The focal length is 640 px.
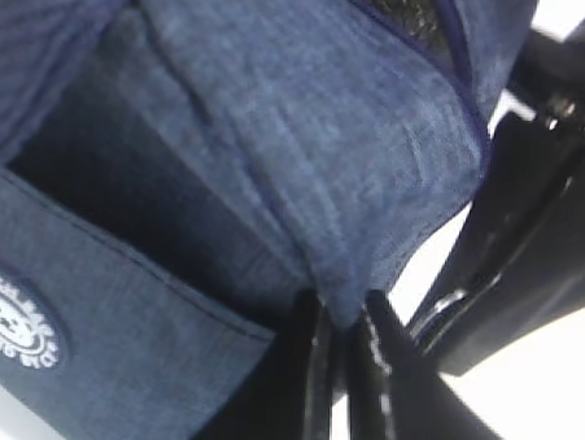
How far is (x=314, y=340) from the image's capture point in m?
0.098

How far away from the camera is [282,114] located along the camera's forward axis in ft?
0.324

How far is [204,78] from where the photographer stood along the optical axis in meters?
0.095

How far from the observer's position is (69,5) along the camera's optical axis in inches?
3.59

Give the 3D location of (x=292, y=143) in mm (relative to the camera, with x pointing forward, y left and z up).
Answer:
(99, 0, 12)

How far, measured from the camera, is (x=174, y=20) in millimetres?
93

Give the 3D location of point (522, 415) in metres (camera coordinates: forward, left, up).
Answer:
(0.266, -0.094, -0.080)

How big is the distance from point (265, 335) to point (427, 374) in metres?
0.036

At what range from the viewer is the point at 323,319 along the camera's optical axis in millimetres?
105

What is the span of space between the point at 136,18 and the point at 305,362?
0.057 meters

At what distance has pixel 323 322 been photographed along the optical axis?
105 mm

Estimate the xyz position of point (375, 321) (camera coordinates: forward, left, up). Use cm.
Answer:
(11.0, -1.4, -1.7)

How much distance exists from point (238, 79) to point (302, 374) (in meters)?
0.045

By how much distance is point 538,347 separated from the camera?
28.4cm

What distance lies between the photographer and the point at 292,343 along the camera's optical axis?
0.101 meters
